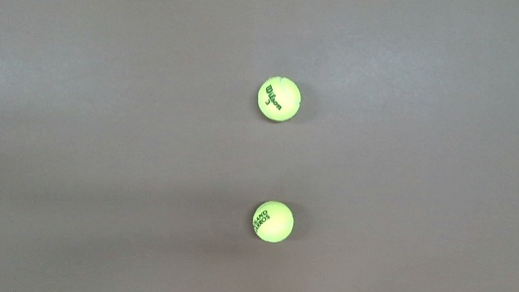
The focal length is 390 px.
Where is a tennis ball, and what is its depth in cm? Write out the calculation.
Pixel: (279, 95)
Endpoints: (279, 77), (279, 120)
Apparent size = 120 - 77 = 43 px
True size ≈ 6.5 cm
Distance = focal length · true size / apparent size = 390 · 6.5 / 43 = 59.0 cm
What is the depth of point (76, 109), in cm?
65.4
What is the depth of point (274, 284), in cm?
70.7
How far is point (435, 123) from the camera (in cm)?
64.7
